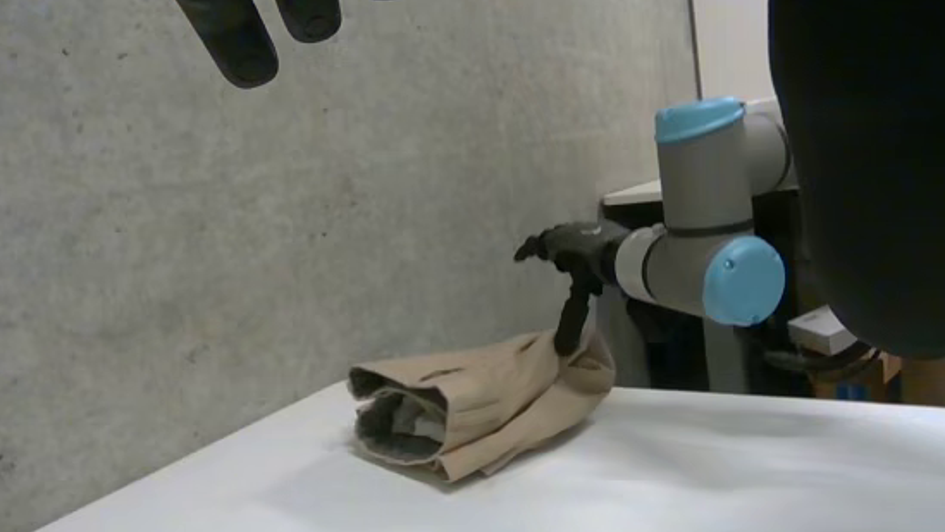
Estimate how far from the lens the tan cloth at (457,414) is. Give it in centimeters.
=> 56.4
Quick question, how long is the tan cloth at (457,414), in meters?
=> 0.260
